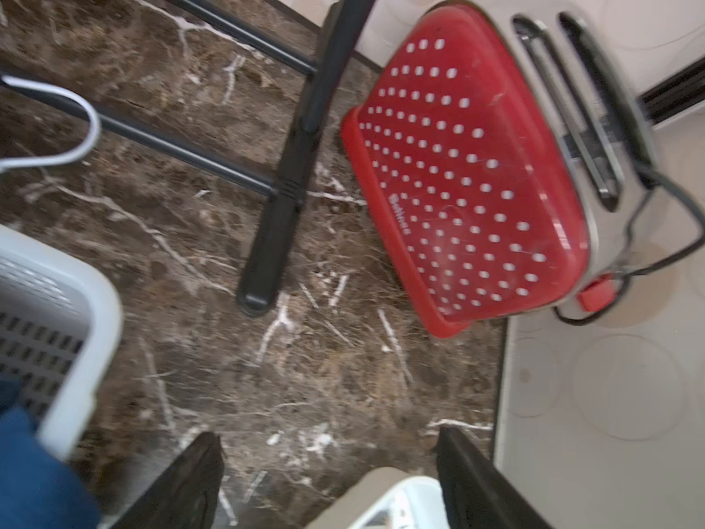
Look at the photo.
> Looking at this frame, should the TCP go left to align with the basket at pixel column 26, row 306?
yes
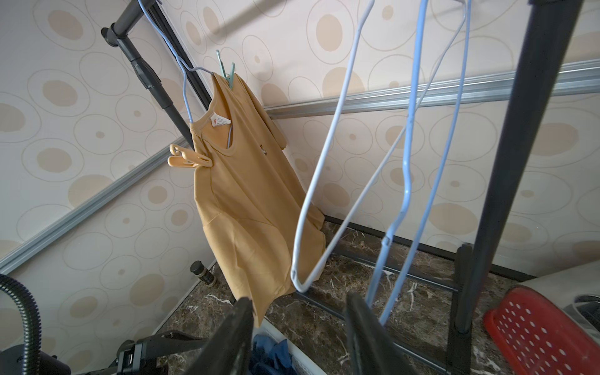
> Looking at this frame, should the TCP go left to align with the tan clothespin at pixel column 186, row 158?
yes
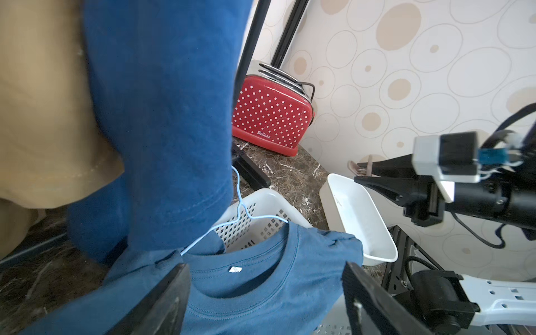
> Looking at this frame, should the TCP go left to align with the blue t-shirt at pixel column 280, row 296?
no
